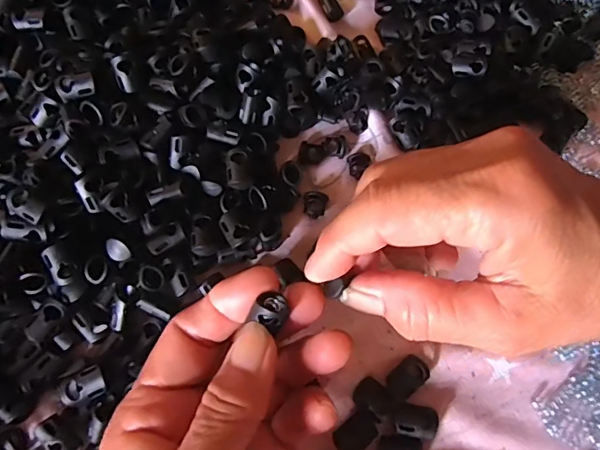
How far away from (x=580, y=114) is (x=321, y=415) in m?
0.221

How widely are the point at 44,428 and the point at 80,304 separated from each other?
0.054 m

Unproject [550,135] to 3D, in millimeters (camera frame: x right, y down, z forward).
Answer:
(145, -52, 264)

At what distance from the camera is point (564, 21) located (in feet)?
0.892

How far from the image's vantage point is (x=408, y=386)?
0.767ft

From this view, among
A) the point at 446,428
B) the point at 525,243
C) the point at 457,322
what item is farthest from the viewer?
the point at 446,428

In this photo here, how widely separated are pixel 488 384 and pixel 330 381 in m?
0.078

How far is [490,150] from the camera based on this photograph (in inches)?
6.24

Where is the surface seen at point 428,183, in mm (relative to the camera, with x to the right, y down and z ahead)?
(42, -14, 154)

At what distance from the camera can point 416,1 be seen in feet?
0.960

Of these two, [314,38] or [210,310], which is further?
[314,38]

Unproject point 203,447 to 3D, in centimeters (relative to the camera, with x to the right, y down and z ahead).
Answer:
(-3.0, 7.1, 16.6)

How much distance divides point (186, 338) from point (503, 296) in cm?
12.1

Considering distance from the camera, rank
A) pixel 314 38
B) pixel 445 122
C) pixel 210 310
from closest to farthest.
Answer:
pixel 210 310
pixel 445 122
pixel 314 38

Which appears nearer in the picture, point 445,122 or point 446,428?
point 446,428

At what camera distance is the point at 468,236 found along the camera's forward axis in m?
0.151

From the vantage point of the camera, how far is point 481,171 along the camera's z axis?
0.149 m

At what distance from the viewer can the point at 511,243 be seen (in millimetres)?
147

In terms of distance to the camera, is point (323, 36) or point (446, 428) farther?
point (323, 36)

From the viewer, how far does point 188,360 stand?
0.197m

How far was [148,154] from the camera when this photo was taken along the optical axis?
0.823ft

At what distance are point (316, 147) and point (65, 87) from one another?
134 mm

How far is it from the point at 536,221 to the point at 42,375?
0.228m
